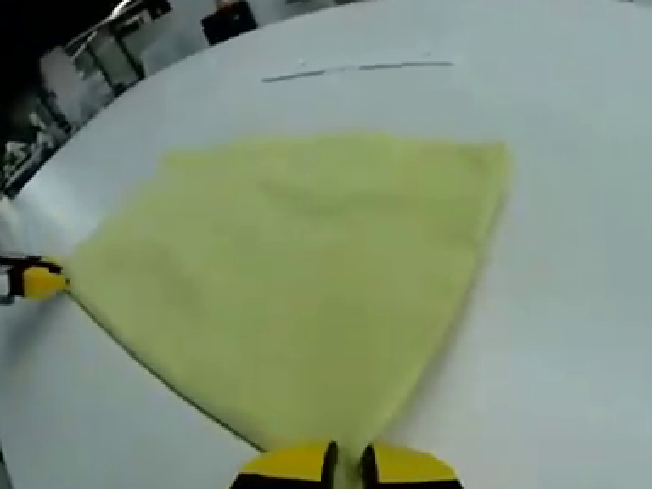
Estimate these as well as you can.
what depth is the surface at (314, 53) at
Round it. It's about 21 inches away.
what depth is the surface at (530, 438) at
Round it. It's about 4 inches away.
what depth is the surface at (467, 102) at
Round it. It's about 11 inches away.
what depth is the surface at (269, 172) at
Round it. It's about 11 inches away.
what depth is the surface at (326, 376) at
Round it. It's about 5 inches away.
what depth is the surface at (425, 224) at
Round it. It's about 7 inches away.
